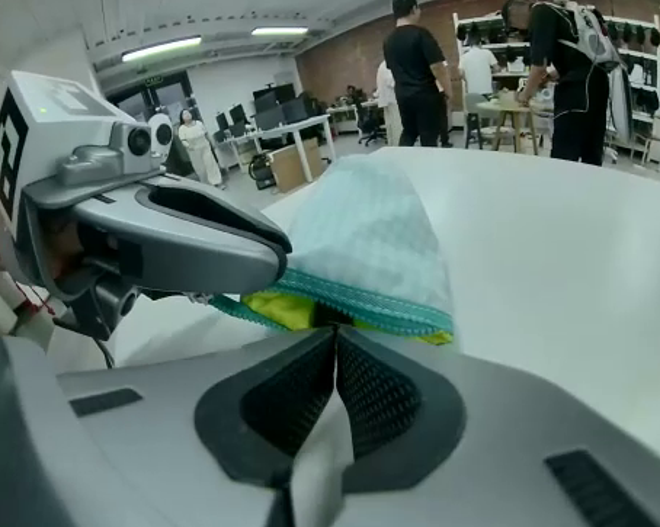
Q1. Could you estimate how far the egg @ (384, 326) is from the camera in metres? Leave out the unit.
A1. egg not visible

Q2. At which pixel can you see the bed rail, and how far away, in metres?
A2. not in this picture

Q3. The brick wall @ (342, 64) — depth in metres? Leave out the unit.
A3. 3.85

